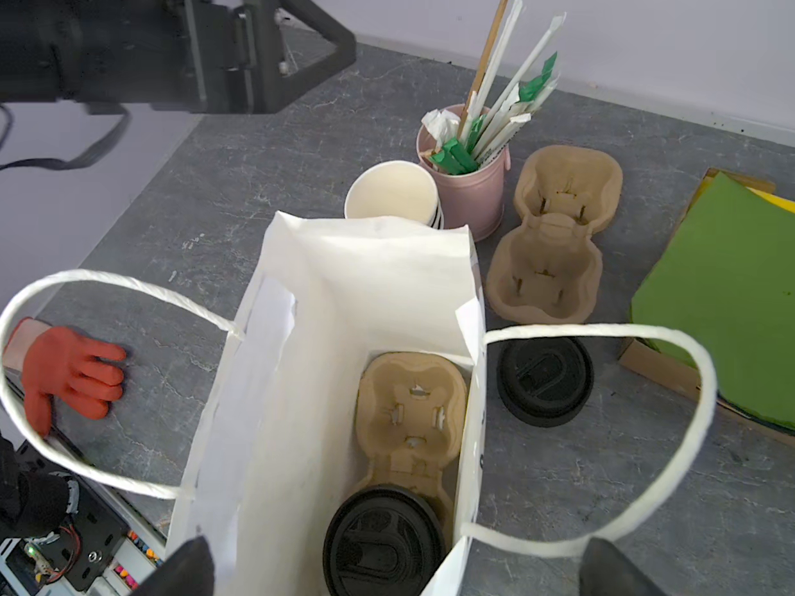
Scanning the photo bottom row first and moving up, which gets encountered earlier, the takeout coffee or the spare carrier at pixel (551, 233)?
=> the takeout coffee
If a depth image from this camera shows near things brighter, would the takeout coffee appear darker than the cardboard carrier at pixel (410, 401)?
=> no
After mirroring the image left-to-right, which would appear higher, the spare carrier at pixel (551, 233) or the takeout coffee?
=> the spare carrier
Which way, left or right in the camera view, would the spare carrier at pixel (551, 233) need to slide to close the horizontal gap with the takeout coffee?
=> left
If you set aside whichever of the takeout coffee and the cardboard carrier at pixel (410, 401) is farther from the camera, is the takeout coffee what remains?
=> yes
Would a robot that believes the cardboard carrier at pixel (410, 401) is further right than the spare carrier at pixel (551, 233) in this view be mistaken?
=> yes
